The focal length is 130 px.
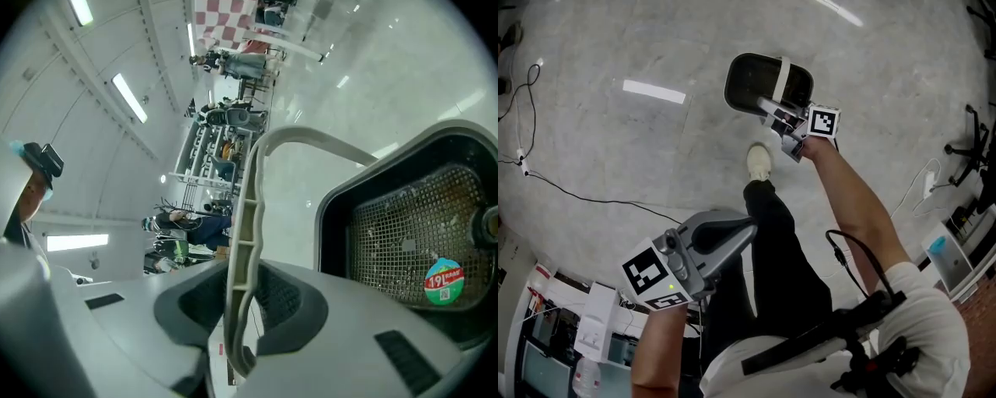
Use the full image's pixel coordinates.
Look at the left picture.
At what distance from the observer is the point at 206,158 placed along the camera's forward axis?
120.39 inches

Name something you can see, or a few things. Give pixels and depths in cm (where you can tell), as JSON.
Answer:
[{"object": "container", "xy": [413, 230]}, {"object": "handle", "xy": [247, 197], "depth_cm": 9.9}]

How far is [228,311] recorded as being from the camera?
76 millimetres

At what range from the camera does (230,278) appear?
0.08 meters

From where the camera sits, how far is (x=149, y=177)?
292.5 centimetres

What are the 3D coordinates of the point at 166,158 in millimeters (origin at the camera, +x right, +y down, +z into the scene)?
(-2608, -1280, 3506)

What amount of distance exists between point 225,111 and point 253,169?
2.50 m

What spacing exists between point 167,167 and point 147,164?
941 millimetres

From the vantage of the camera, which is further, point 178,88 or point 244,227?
point 178,88

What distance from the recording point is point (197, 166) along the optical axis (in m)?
2.87

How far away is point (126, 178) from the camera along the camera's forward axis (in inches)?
83.30

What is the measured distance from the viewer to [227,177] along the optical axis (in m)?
1.88

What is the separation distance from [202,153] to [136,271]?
11.921 ft

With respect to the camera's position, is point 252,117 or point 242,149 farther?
point 242,149

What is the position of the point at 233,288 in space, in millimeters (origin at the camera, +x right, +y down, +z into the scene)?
(-10, 62, 78)

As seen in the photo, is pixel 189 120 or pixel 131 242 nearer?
pixel 131 242

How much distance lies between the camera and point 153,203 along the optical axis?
10.545ft
